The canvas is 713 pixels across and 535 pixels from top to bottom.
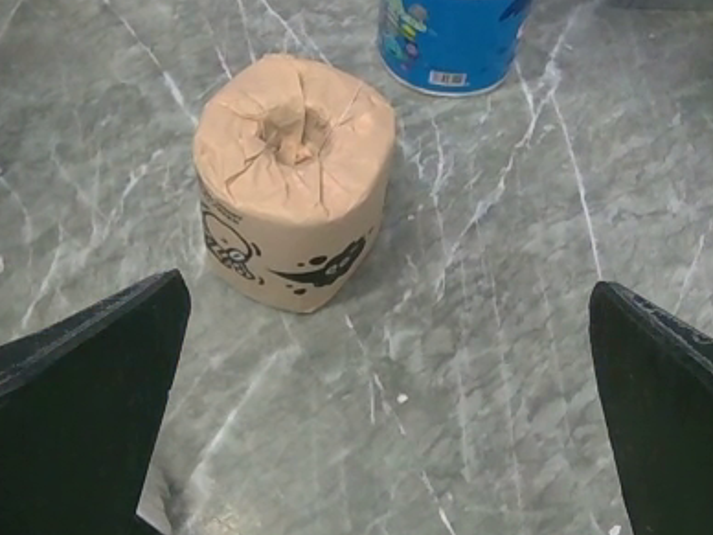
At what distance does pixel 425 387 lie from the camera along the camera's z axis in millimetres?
438

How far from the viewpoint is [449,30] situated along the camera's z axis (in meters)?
0.46

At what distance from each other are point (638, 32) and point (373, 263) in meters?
0.31

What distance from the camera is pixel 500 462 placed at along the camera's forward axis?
0.42 m

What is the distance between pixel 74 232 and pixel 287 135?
172 millimetres

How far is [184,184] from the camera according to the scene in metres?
0.48

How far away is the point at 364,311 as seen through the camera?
0.46m

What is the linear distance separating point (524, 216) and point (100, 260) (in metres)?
0.28

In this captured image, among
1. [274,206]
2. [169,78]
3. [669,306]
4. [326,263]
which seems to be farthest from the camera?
[169,78]

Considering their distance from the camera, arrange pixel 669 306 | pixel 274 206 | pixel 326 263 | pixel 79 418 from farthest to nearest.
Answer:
pixel 669 306, pixel 326 263, pixel 274 206, pixel 79 418

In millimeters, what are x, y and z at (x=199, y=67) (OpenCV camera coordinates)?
(-114, -146, 522)

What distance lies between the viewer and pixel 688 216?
498 mm

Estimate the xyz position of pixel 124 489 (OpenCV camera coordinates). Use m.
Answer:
(-0.039, 0.037, 0.126)

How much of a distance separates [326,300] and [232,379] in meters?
0.07

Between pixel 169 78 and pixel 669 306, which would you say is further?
pixel 169 78

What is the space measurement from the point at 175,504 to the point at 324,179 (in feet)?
0.64

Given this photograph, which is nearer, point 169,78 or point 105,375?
point 105,375

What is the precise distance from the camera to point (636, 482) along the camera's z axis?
0.12 meters

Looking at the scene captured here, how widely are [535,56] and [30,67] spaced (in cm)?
37.3

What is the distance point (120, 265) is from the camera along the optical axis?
0.46 meters

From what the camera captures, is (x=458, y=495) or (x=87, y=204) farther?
(x=87, y=204)

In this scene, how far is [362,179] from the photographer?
0.36 m

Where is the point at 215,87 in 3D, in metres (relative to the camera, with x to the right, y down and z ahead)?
(-0.100, -0.129, 0.515)
